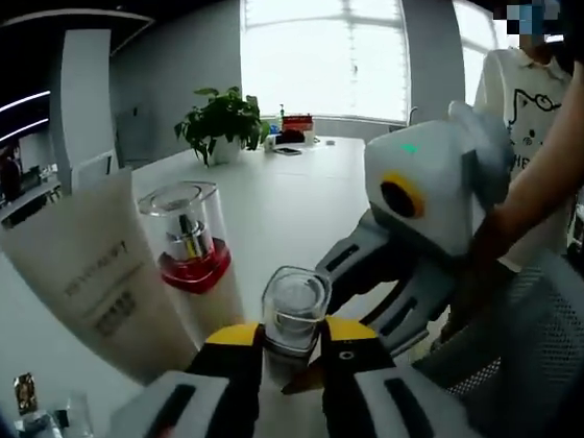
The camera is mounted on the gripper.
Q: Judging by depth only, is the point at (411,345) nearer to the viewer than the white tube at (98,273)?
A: no
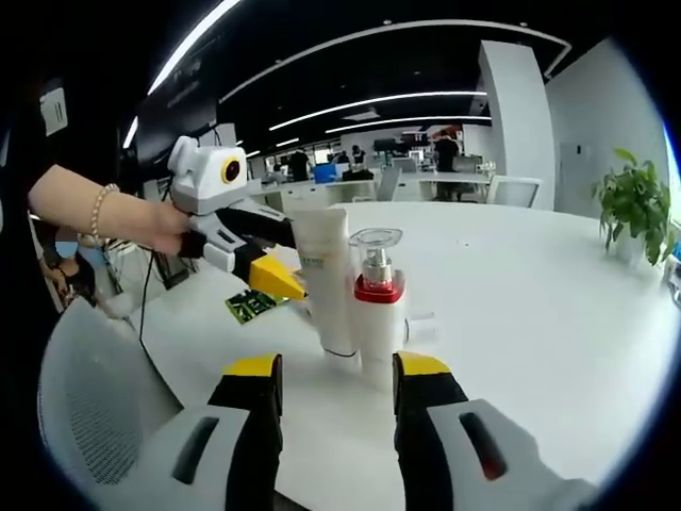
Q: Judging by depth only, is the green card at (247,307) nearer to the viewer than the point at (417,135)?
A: yes
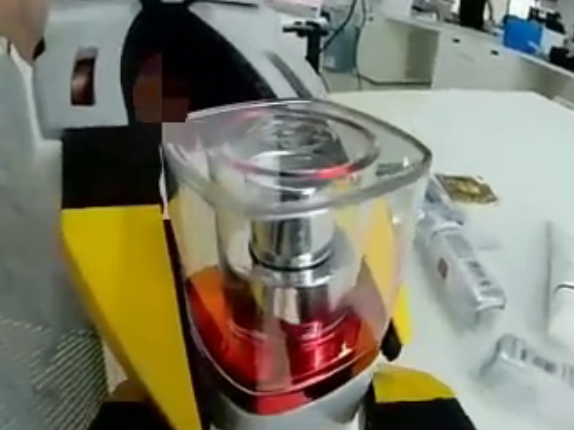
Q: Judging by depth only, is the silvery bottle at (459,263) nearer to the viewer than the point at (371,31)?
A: yes
